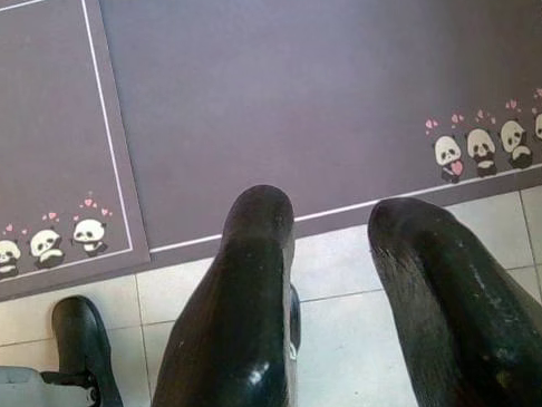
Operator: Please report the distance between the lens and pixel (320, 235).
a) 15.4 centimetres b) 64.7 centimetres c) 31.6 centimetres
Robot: b)
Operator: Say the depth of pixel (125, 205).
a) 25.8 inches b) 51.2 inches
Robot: a)
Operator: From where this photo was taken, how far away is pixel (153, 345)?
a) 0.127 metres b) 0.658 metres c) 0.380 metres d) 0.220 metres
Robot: b)
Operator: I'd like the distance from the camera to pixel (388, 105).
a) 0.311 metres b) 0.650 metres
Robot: b)
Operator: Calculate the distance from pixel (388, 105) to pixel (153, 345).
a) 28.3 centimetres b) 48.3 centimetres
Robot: b)
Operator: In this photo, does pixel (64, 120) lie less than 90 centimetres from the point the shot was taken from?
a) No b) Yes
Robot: b)
